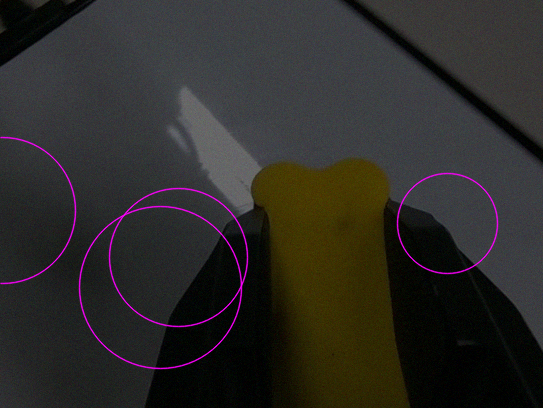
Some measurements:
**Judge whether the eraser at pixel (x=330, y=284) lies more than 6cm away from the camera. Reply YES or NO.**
YES

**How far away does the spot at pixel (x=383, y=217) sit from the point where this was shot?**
9.8cm

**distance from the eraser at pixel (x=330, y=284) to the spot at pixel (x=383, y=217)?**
1.9cm

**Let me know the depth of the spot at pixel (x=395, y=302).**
8.8cm

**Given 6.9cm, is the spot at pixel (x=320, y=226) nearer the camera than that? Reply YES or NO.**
NO

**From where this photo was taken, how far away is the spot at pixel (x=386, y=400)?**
8.5cm

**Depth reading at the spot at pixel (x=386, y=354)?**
8.8cm

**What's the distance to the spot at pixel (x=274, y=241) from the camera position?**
9.8cm

